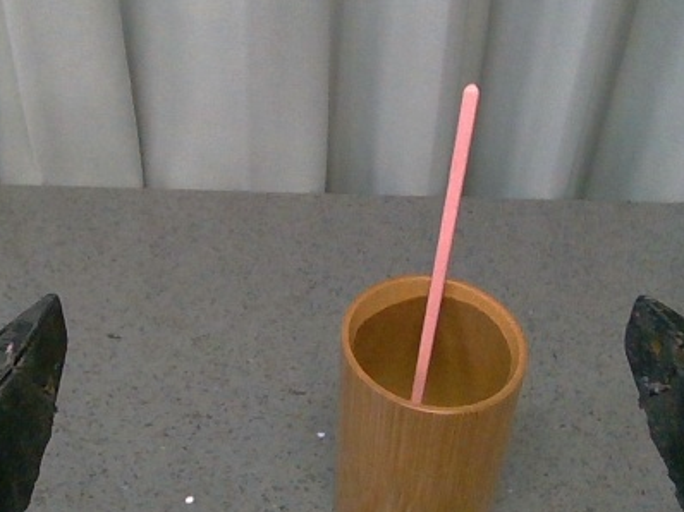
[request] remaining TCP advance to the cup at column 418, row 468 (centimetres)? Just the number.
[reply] 10.8
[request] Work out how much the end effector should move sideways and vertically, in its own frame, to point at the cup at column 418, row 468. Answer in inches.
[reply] right by 2.0 and down by 7.4
